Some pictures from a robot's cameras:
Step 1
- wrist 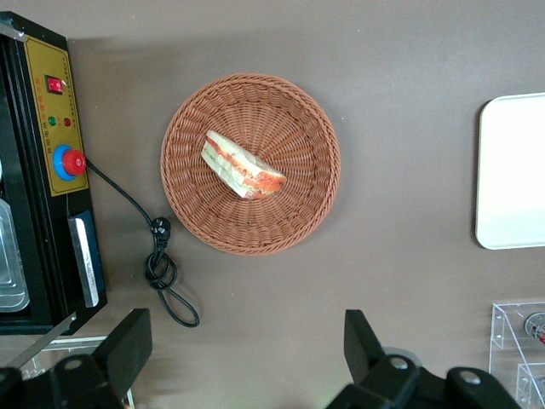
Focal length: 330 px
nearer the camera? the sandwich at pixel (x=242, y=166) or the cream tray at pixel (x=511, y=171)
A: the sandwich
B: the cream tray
A
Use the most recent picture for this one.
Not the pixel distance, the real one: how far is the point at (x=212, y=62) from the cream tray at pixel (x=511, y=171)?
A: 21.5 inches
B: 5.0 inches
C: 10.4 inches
A
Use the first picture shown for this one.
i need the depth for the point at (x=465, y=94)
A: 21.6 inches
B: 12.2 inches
A
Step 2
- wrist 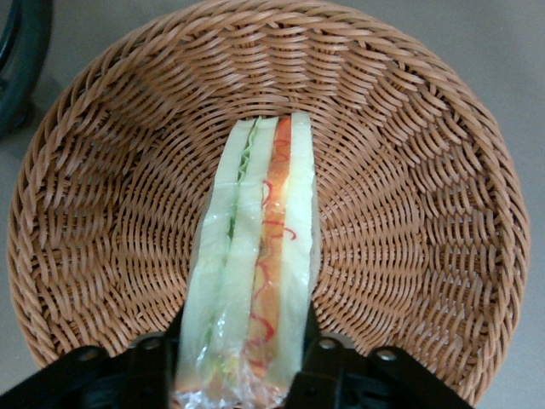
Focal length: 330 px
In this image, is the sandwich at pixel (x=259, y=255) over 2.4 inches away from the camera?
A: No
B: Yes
B
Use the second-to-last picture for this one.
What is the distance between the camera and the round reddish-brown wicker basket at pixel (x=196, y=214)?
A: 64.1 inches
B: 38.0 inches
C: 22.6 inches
C
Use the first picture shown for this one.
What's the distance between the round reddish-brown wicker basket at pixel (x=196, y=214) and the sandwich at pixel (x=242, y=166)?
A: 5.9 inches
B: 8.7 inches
A
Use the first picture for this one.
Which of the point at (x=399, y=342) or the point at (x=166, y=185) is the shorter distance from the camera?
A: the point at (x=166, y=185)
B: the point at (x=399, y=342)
A
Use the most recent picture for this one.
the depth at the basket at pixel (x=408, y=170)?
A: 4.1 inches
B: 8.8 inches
B
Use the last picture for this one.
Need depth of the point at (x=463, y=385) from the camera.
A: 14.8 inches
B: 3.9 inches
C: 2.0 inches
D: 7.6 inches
D
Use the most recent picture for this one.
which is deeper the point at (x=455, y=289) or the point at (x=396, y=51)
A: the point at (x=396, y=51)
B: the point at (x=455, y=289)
B
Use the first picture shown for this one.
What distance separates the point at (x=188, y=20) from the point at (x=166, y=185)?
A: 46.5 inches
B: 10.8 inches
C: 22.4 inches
B
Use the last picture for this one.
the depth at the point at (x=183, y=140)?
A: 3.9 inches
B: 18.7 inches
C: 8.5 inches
C
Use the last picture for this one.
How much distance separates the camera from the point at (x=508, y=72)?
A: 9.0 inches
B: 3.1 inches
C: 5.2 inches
A
